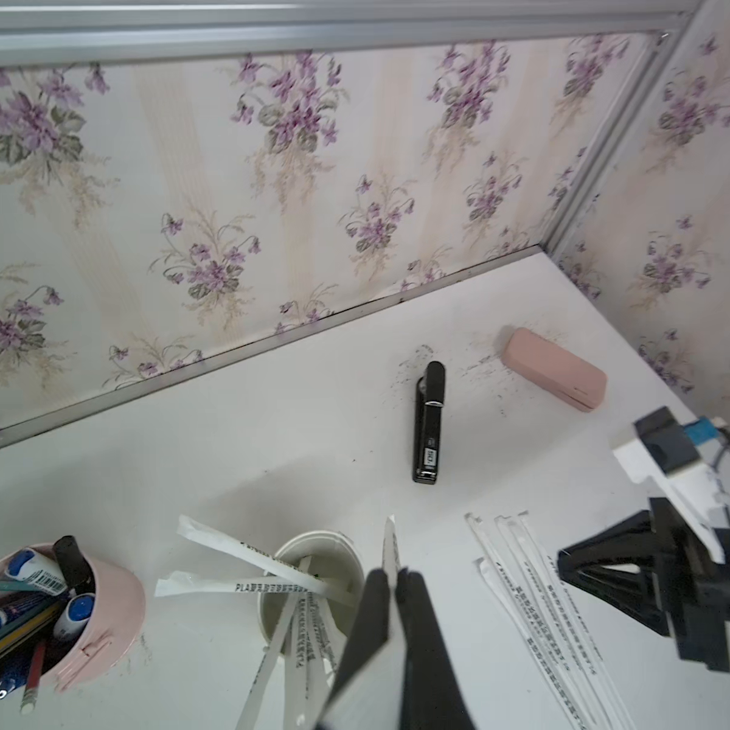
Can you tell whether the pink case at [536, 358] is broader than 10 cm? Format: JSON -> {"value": false}
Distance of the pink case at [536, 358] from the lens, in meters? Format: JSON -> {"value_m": 0.650}
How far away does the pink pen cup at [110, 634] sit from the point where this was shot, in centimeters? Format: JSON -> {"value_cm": 34.6}
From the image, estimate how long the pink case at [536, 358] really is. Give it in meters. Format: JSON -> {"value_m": 0.166}
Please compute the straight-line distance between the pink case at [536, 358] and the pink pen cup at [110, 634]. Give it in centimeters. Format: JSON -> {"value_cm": 59.1}
